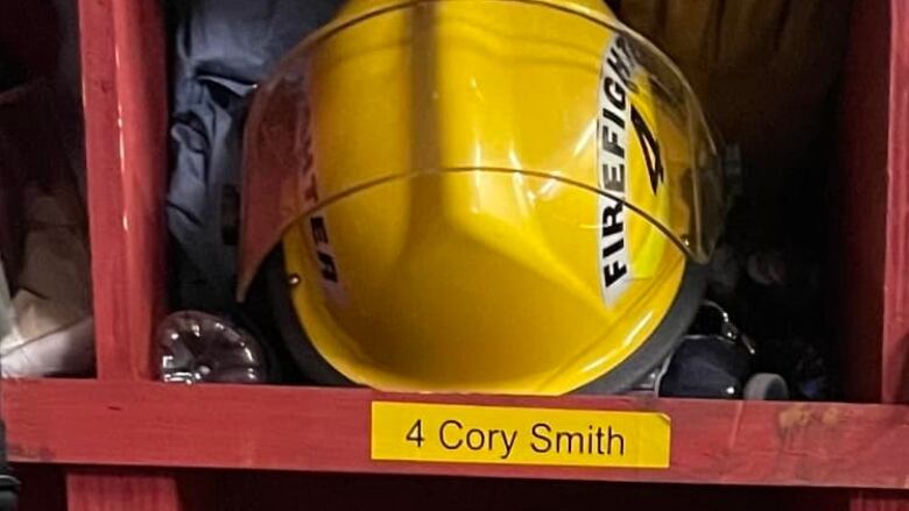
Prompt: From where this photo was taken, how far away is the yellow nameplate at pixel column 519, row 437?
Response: 1.2 meters, roughly.

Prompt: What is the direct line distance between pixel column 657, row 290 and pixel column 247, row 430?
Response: Around 0.2 meters.

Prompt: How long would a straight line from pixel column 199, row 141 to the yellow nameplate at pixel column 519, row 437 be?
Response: Around 0.3 meters, point to point.

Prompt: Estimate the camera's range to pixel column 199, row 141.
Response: Close to 1.4 meters.

